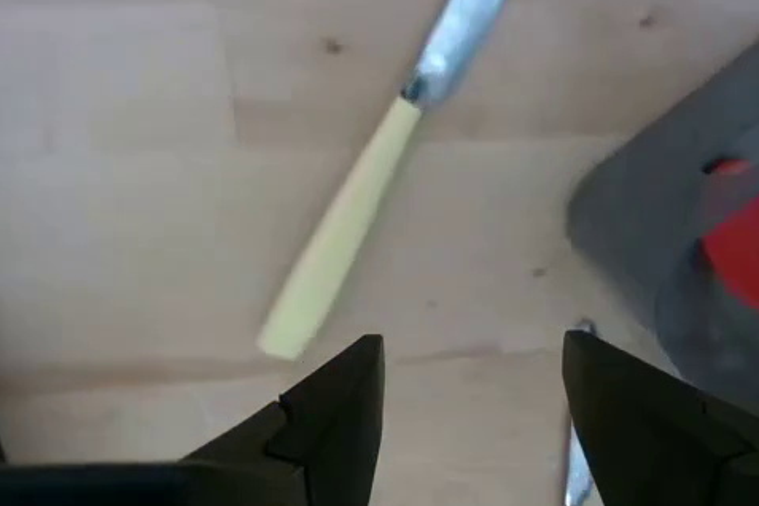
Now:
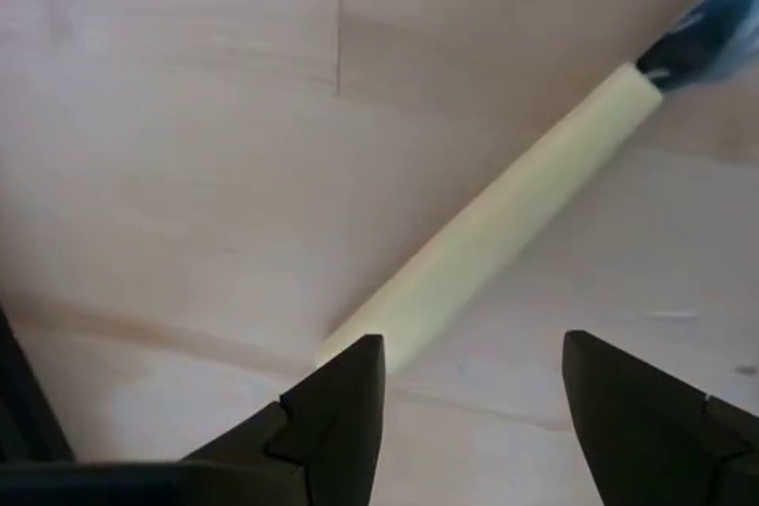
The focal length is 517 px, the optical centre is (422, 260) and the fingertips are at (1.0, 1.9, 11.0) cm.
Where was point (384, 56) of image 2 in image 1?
[261, 117]
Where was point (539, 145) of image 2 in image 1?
[364, 155]
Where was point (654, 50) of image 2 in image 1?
[409, 83]
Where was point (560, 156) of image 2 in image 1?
[376, 156]
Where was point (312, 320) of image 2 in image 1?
[243, 323]
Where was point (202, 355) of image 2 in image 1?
[162, 382]
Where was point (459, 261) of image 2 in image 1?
[335, 238]
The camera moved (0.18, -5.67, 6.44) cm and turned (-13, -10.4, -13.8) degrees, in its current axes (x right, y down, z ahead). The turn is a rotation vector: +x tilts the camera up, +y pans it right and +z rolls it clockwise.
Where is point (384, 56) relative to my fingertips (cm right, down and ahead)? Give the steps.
Same point in image 1: (261, 117)
Lens distortion: small
Without the rotation = (261, 117) rotated by (13, 10.4, 13.8) degrees = (403, -38)
Parallax in y = -38 − 56 = -94 px
Pixels from centre = -38 − 260 = -298 px
Depth = (focal length × move down − pixels from centre × move ahead) ÷ parallax = (517 × (-5.67) − (-298) × 6.44) ÷ (-94) = (-2931.39 − (-1919.12)) ÷ (-94) = -1012.27 ÷ (-94) = 10.8 cm
Right of the camera = (x − centre x) × depth ÷ focal length = (384 − 422) × 10.8 ÷ 517 = -0.8 cm
Down from the camera = (y − centre y) × depth ÷ focal length = (56 − 260) × 10.8 ÷ 517 = -4.3 cm
Offset = (right, down, depth) − fingertips = (-0.8, -4.3, 10.8) − (1.0, 1.9, 11.0) = (-1.8, -6.2, -0.2) cm
If I closed now, would that point be between the fingertips? no
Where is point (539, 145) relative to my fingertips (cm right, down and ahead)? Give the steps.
Same point in image 1: (364, 155)
Lens distortion: small
Without the rotation = (364, 155) rotated by (13, 10.4, 13.8) degrees = (501, 25)
Parallax in y = 25 − 145 = -120 px
Pixels from centre = 25 − 260 = -235 px
Depth = (focal length × move down − pixels from centre × move ahead) ÷ parallax = (517 × (-5.67) − (-235) × 6.44) ÷ (-120) = (-2931.39 − (-1513.4)) ÷ (-120) = -1417.99 ÷ (-120) = 11.8 cm
Right of the camera = (x − centre x) × depth ÷ focal length = (539 − 422) × 11.8 ÷ 517 = 2.7 cm
Down from the camera = (y − centre y) × depth ÷ focal length = (145 − 260) × 11.8 ÷ 517 = -2.6 cm
Offset = (right, down, depth) − fingertips = (2.7, -2.6, 11.8) − (1.0, 1.9, 11.0) = (1.7, -4.5, 0.8) cm
If I closed now, would that point be between the fingertips? no
